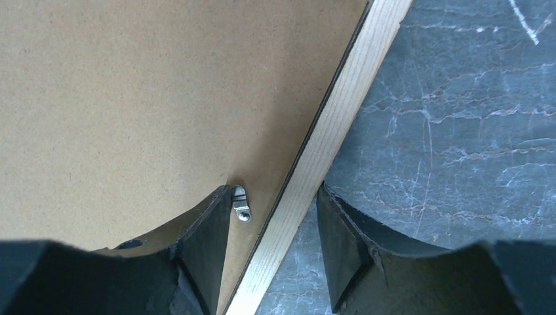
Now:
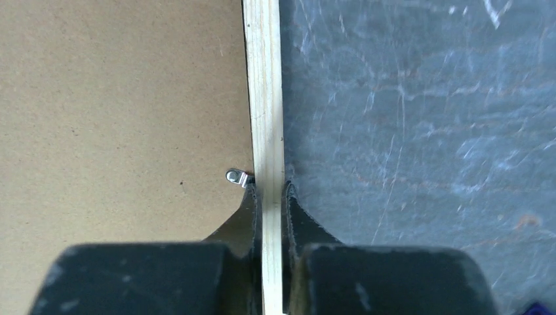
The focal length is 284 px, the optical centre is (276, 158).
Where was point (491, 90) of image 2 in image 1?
[535, 111]
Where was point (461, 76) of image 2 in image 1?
[497, 97]
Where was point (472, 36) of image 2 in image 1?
[506, 54]
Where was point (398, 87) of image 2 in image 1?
[423, 110]
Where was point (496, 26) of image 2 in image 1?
[536, 42]
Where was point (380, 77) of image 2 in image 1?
[402, 99]
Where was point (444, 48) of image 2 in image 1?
[473, 69]
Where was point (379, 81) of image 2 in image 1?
[402, 104]
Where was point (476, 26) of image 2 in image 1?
[511, 44]
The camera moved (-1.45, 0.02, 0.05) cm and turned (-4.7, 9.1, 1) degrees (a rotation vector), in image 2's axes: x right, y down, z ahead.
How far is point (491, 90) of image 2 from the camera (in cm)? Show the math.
Same point in image 1: (535, 111)
Lens distortion: small
Without the rotation = (535, 111) rotated by (4.7, -9.1, -1) degrees = (465, 90)
Shift in x = 465 - 491 = -26 px
Pixels from centre = 465 - 276 = 189 px
Depth = (focal length * move right - pixels from centre * move ahead) / shift = (284 * (-1.45) - 189 * 0.05) / (-26) = (-411.8 - 9.45) / (-26) = -421.25 / (-26) = 16.2 cm
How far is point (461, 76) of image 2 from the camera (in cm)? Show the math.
Same point in image 1: (497, 97)
Lens distortion: small
Without the rotation = (497, 97) rotated by (4.7, -9.1, -1) degrees = (434, 76)
Shift in x = 434 - 461 = -27 px
Pixels from centre = 434 - 276 = 158 px
Depth = (focal length * move right - pixels from centre * move ahead) / shift = (284 * (-1.45) - 158 * 0.05) / (-27) = (-411.8 - 7.9) / (-27) = -419.7 / (-27) = 15.5 cm
